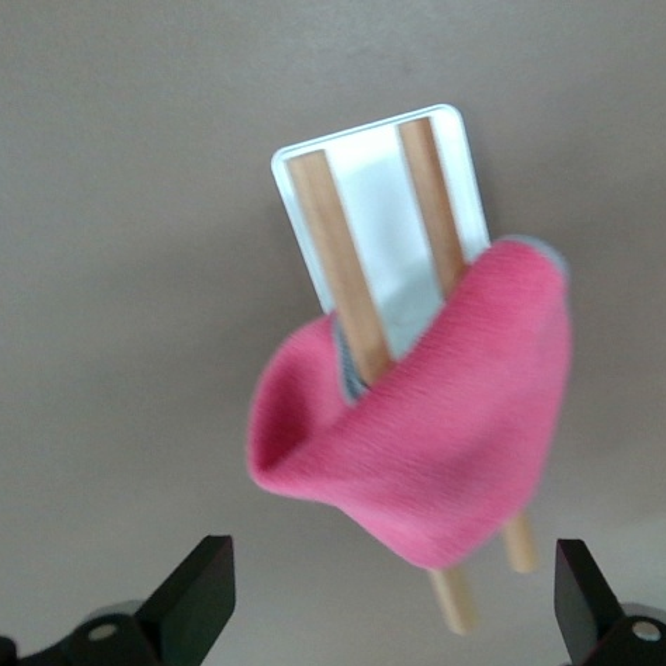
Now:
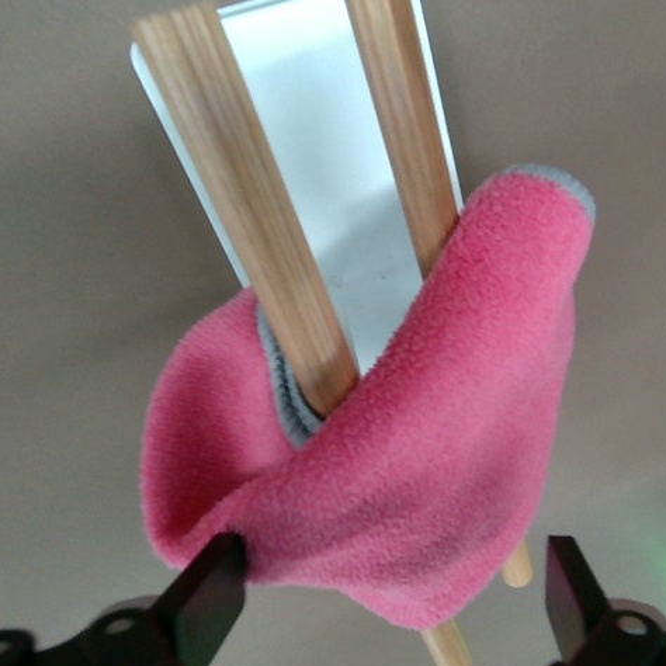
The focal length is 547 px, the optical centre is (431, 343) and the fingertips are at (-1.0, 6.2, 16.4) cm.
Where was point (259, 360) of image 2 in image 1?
[332, 358]
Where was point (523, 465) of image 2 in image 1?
[515, 451]
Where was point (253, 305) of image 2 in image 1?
[331, 320]
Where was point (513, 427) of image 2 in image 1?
[503, 417]
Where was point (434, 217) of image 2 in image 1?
[449, 265]
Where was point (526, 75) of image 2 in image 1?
[541, 175]
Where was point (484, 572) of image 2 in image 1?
[483, 528]
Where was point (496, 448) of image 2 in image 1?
[489, 428]
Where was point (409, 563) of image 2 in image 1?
[421, 500]
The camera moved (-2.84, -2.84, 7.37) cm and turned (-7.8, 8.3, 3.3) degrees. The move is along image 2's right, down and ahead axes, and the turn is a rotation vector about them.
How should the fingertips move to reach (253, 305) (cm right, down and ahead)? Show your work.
In image 1: (331, 320)
Lens distortion: small
With the camera's turn undone = (331, 320) rotated by (7.8, -8.3, -3.3) degrees = (241, 251)
Shift in y = 251 − 305 = -54 px
Pixels from centre = 251 − 343 = -92 px
Depth = (focal length × move down − pixels from centre × move ahead) ÷ shift = (547 × (-2.84) − (-92) × 7.37) ÷ (-54) = (-1553.48 − (-678.04)) ÷ (-54) = -875.44 ÷ (-54) = 16.2 cm
Right of the camera = (x − centre x) × depth ÷ focal length = (253 − 431) × 16.2 ÷ 547 = -5.3 cm
Down from the camera = (y − centre y) × depth ÷ focal length = (305 − 343) × 16.2 ÷ 547 = -1.1 cm
From the fingertips = (right, down, depth) − fingertips = (-5.3, -1.1, 16.2) − (-1.0, 6.2, 16.4) = (-4.3, -7.3, -0.2) cm
Would the fingertips close on that exact spot? no
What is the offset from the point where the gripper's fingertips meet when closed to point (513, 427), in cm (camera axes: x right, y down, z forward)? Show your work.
In image 1: (503, 417)
Lens distortion: small
With the camera's turn undone = (503, 417) rotated by (7.8, -8.3, -3.3) degrees = (425, 340)
Shift in x = 425 − 513 = -88 px
Pixels from centre = 425 − 431 = -6 px
Depth = (focal length × move right − pixels from centre × move ahead) ÷ shift = (547 × (-2.84) − (-6) × 7.37) ÷ (-88) = (-1553.48 − (-44.22)) ÷ (-88) = -1509.26 ÷ (-88) = 17.2 cm
Right of the camera = (x − centre x) × depth ÷ focal length = (513 − 431) × 17.2 ÷ 547 = 2.6 cm
Down from the camera = (y − centre y) × depth ÷ focal length = (427 − 343) × 17.2 ÷ 547 = 2.6 cm
From the fingertips = (right, down, depth) − fingertips = (2.6, 2.6, 17.2) − (-1.0, 6.2, 16.4) = (3.6, -3.6, 0.8) cm
Would the fingertips close on that exact spot? no
